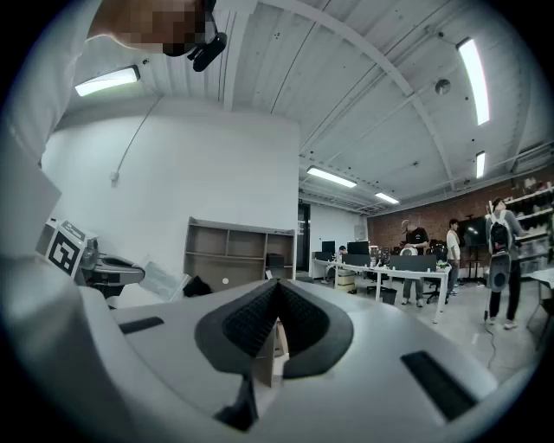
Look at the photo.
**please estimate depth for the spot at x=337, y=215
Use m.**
4.98 m

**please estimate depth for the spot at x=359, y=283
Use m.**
3.64 m

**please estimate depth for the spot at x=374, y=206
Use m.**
4.47 m

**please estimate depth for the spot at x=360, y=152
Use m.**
2.12 m

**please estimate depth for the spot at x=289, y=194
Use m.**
1.36 m

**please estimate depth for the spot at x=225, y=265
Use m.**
1.00 m

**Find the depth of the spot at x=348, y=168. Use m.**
2.68 m

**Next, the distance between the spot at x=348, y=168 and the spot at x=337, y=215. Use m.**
2.63 m

